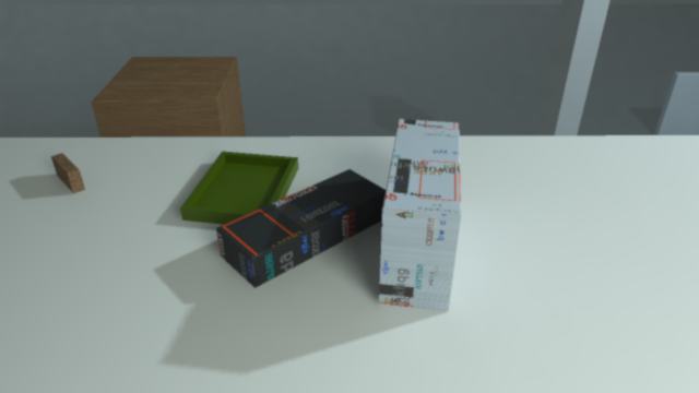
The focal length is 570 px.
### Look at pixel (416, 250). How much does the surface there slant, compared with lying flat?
90°

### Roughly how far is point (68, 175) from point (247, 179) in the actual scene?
7.6 in

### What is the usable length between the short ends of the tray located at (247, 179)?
4.4 in

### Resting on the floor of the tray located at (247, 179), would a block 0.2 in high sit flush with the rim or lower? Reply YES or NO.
YES

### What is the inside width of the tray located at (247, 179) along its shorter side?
3.2 in

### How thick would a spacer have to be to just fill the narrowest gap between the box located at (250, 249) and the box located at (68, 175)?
8.3 in

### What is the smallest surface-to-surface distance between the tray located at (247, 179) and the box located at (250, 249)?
0.2 in

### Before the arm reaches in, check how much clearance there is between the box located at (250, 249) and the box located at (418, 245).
0.2 in

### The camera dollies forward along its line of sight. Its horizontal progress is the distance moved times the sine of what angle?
57°

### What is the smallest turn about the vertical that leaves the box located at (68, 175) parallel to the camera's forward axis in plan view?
42°

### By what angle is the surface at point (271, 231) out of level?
0°

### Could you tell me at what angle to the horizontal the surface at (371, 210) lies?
90°

